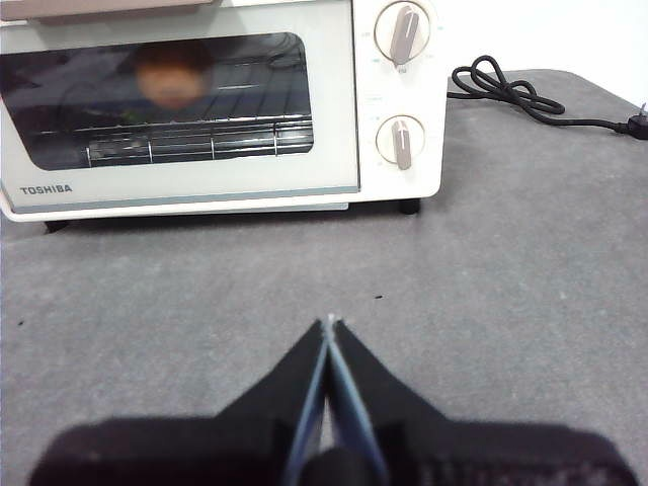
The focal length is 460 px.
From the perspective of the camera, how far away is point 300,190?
1.221ft

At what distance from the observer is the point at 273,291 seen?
0.326 metres

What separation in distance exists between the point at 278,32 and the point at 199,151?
0.356 feet

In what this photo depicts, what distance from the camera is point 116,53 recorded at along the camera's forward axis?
1.018 feet

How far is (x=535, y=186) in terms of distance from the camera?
0.432 m

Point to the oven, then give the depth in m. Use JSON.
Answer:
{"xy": [334, 111], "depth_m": 0.336}

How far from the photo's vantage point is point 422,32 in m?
0.301

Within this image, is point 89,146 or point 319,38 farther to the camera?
point 89,146

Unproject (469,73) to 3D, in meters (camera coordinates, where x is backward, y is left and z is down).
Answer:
(-0.644, -0.193, -0.236)

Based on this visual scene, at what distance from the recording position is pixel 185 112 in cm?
33.8

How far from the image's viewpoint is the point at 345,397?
0.096 metres

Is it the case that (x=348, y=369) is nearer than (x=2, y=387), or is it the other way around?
(x=348, y=369)

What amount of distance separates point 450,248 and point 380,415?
0.290m

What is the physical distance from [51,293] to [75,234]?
8.1 cm

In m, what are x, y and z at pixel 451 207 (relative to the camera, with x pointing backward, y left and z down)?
(-0.410, -0.107, -0.031)

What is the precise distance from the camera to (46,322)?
1.022 ft

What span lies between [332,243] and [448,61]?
0.159 m

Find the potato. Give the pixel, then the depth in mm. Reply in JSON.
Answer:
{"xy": [172, 76], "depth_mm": 322}

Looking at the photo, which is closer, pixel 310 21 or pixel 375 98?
pixel 310 21
